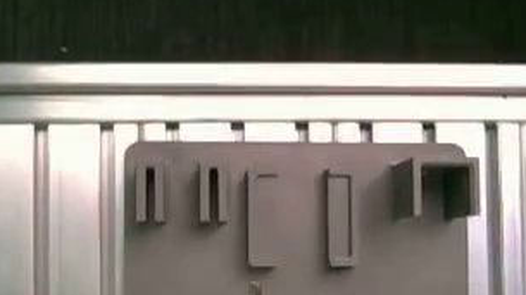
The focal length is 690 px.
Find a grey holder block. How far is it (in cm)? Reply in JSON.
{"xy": [430, 183], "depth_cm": 41.5}
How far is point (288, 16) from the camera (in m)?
1.266
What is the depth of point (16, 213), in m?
0.409
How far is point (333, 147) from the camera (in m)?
0.413
